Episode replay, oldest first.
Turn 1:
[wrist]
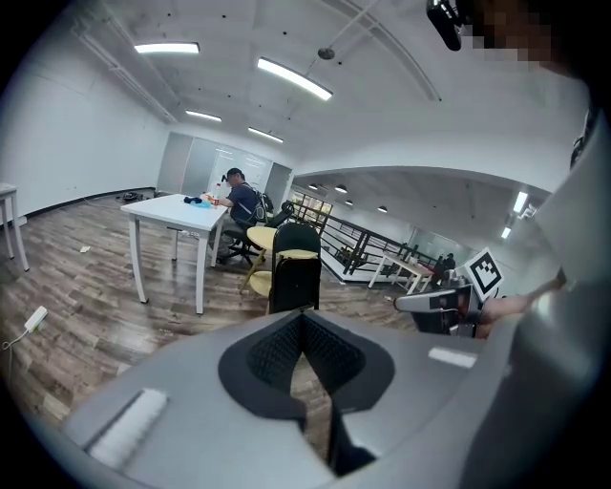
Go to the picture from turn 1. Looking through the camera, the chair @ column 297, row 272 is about ninety-nine centimetres away.
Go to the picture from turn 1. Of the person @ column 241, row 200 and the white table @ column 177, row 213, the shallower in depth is the white table.
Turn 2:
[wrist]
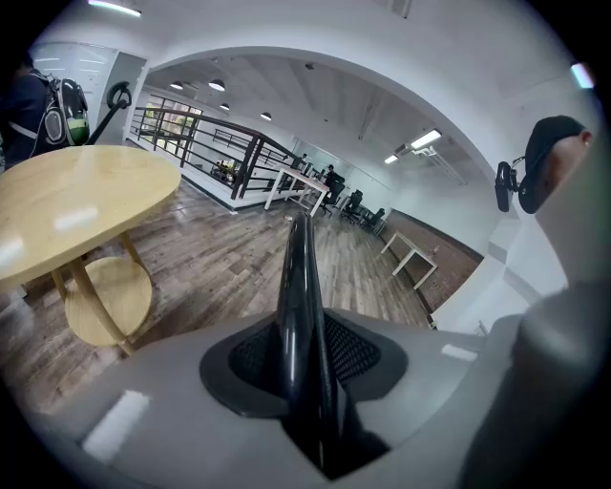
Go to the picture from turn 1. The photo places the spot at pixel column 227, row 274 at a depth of one hundred fifty-eight centimetres.
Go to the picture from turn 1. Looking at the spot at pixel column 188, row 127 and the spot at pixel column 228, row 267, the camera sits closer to the spot at pixel column 228, row 267.
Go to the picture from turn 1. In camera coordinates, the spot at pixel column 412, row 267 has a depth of two hundred six centimetres.
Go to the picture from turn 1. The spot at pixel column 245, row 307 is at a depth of one hundred twenty-three centimetres.
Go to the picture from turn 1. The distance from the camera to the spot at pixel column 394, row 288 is two hundred ninety-one centimetres.
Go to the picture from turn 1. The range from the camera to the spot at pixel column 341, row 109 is two hundred seventy-four centimetres.
